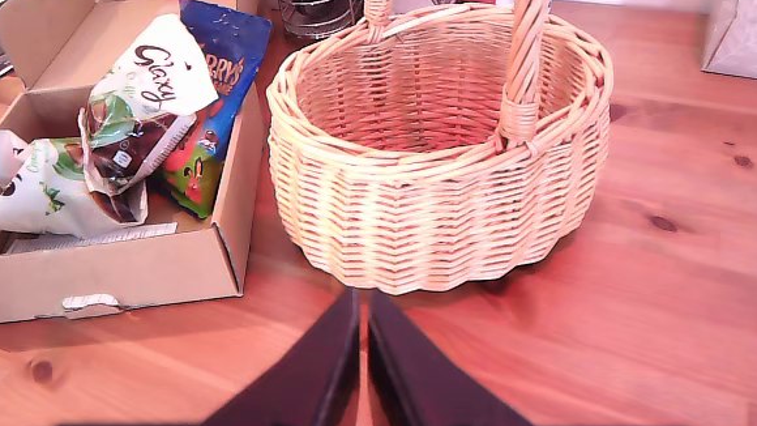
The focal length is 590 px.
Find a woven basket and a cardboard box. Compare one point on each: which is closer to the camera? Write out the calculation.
Woven basket: pixel (436, 194), depth ≈ 30.0 cm
Cardboard box: pixel (103, 289), depth ≈ 38.2 cm
Depths: 30.0 < 38.2
Closer: woven basket
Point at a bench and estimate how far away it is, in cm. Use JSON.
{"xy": [658, 298], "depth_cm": 36.3}
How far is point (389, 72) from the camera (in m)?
0.435
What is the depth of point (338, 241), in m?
0.339
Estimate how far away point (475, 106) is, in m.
0.458
